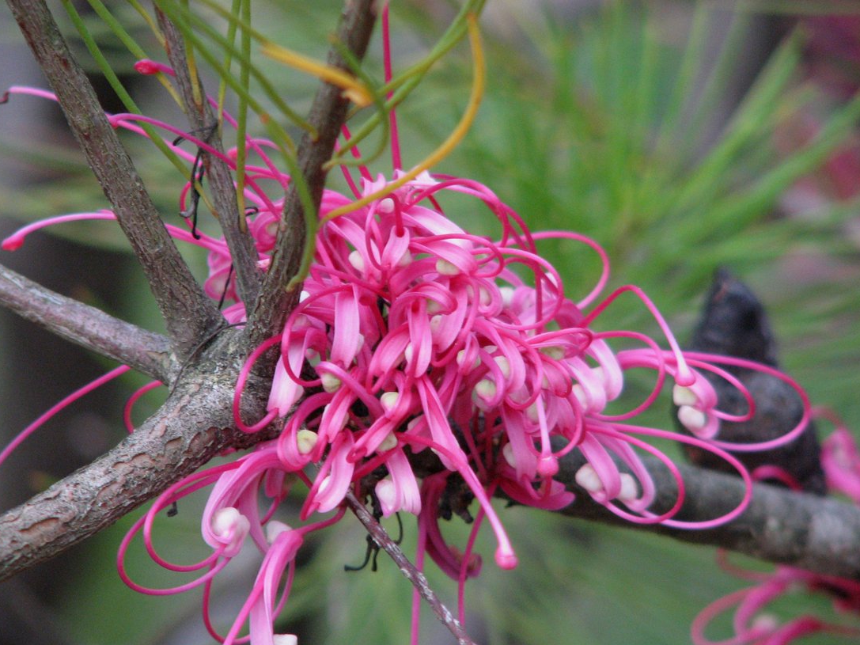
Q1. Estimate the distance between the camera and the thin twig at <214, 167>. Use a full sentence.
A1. Relative to the camera, the thin twig at <214, 167> sits at a depth of 12.3 centimetres.

